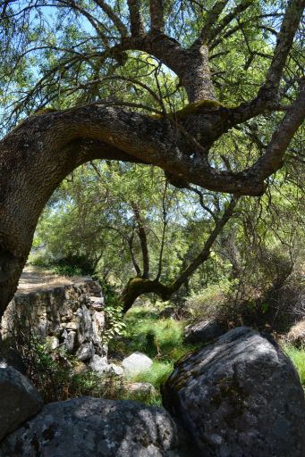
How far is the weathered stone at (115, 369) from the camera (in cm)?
903.1
